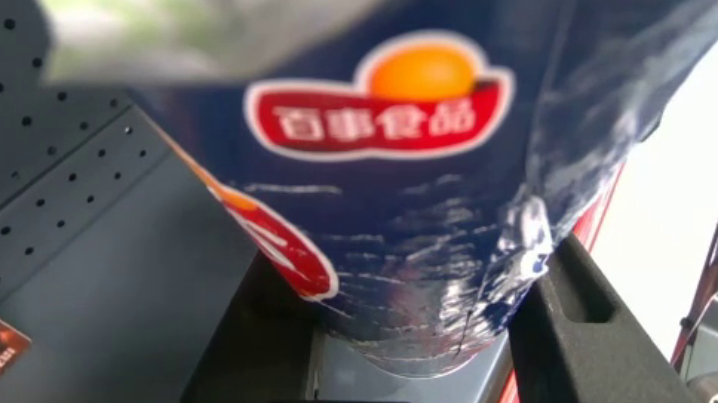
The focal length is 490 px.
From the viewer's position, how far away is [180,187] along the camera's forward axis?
0.37 m

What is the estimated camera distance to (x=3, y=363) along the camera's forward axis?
29.0 cm

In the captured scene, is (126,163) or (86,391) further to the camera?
(126,163)

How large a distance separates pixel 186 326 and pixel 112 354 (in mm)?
45

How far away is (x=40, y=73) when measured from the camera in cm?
28.7

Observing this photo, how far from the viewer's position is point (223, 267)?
327 millimetres

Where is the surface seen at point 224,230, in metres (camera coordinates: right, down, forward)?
(-0.093, 0.020, 0.344)

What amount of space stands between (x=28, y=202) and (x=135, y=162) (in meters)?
0.07

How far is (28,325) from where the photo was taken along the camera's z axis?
0.31 metres

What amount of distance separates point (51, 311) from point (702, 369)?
51.0 centimetres

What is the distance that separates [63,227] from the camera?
1.110 feet

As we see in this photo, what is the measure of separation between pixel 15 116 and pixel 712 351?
1.822 feet

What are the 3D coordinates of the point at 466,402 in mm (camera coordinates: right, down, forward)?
(59, 109, 265)

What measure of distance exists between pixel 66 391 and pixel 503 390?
0.812ft

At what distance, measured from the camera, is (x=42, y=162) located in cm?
30.8

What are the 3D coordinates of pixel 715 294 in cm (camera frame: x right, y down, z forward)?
(31.4, 8.2, 42.1)

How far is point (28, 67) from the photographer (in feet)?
0.92

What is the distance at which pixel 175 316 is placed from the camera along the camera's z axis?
30.8 cm

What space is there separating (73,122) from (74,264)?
9.6 centimetres
